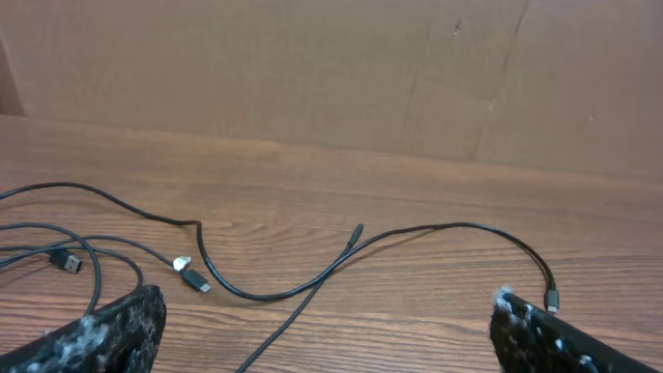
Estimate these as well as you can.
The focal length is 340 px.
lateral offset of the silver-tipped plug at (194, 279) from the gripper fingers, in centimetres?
Left by 12.5 centimetres
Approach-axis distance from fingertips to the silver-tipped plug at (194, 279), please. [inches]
About 6.5 inches
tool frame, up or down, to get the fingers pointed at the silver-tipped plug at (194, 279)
Down
